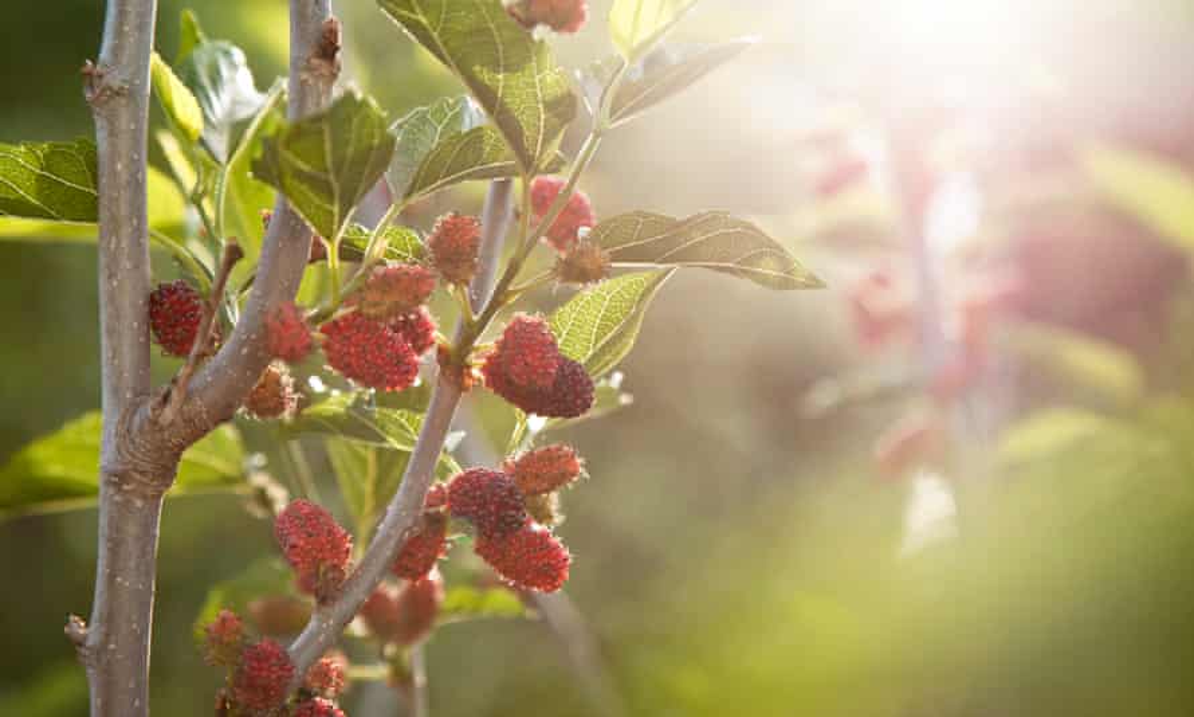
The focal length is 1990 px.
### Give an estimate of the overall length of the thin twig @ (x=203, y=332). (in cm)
3.7 cm.

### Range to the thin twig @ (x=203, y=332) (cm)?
Somewhere near 38.0 cm.

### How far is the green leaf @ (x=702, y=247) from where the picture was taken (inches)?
It's roughly 16.2 in from the lens.

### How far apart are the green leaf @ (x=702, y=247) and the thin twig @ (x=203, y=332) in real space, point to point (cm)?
Estimated: 10.4 cm.

